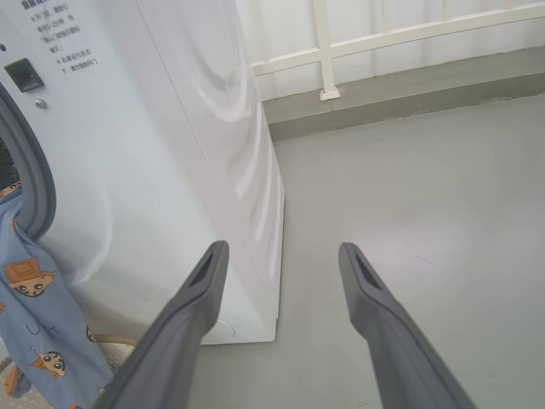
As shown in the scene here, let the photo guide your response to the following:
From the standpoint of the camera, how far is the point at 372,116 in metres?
0.931

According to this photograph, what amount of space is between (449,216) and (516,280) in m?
0.168

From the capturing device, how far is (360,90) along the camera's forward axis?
1.005 metres

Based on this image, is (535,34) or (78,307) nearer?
(78,307)

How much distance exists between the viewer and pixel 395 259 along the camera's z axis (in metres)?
0.534

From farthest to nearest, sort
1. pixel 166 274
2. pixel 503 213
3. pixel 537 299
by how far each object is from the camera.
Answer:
pixel 503 213 → pixel 537 299 → pixel 166 274

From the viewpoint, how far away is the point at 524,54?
90.0 centimetres

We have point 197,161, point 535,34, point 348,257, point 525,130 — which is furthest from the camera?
point 535,34

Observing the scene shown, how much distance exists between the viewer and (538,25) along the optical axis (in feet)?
2.898

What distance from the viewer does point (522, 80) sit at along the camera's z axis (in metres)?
0.809

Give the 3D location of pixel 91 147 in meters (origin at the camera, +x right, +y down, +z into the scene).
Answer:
(-0.150, -0.047, 0.231)

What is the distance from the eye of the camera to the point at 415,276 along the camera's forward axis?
1.632ft

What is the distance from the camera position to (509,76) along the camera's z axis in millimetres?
811

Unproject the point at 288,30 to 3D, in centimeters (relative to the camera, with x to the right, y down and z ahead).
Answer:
(5.4, -57.4, 91.1)

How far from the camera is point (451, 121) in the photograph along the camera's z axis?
832 millimetres

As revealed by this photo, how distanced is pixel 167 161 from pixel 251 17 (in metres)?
0.871

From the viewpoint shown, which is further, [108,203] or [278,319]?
[278,319]

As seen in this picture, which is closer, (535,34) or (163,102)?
(163,102)

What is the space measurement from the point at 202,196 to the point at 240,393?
0.339 metres

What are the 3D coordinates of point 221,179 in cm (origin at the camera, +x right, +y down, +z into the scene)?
(-5.6, -2.7, 31.2)

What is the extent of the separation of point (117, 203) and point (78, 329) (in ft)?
0.727

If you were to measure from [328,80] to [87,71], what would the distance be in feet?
2.990

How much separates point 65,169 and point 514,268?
654mm
